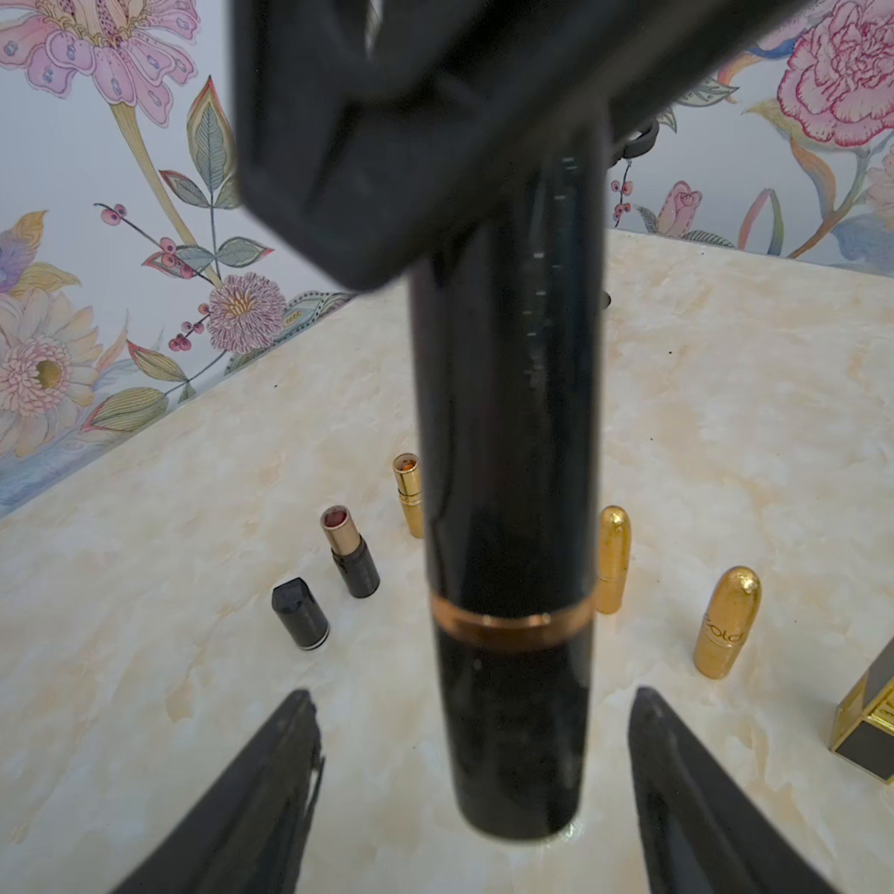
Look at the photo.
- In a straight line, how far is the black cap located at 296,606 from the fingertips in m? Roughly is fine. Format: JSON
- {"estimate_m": 0.20}
